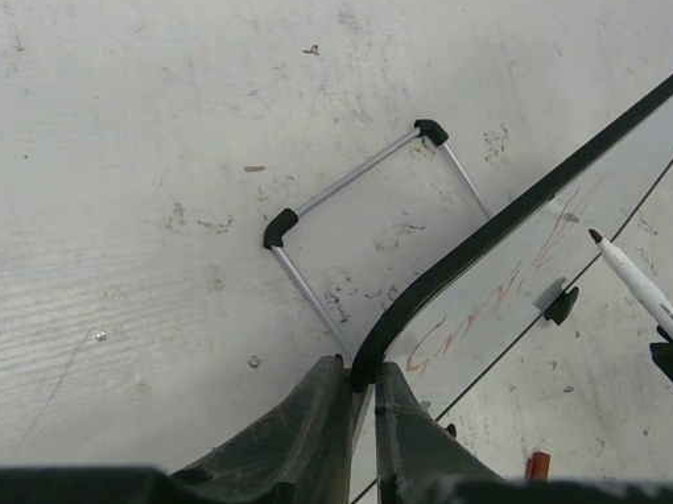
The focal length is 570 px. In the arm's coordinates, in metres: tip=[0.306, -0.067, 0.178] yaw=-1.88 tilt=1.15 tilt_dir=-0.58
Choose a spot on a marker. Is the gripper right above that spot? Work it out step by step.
Marker: pixel (661, 309)
Spot straight below the gripper: (200, 391)
Error right in the image: about 0.163 m
Error up in the image: about 0.037 m
Image right, in the arm's axes = (cos(yaw), sin(yaw)) = (cos(-1.88), sin(-1.88)) = (-0.304, -0.953)
Image up, in the arm's axes = (-sin(yaw), cos(yaw)) = (0.953, -0.304)
Move = error right * image right + error up * image up = 0.163 * (-0.304, -0.953) + 0.037 * (0.953, -0.304) = (-0.014, -0.167) m
New position = tip + move = (0.306, -0.067) + (-0.014, -0.167) = (0.292, -0.234) m
Length of the move = sqrt((-0.014)^2 + (-0.167)^2) = 0.168 m
Lined up (within 0.02 m)? 0.168 >= 0.02, so no
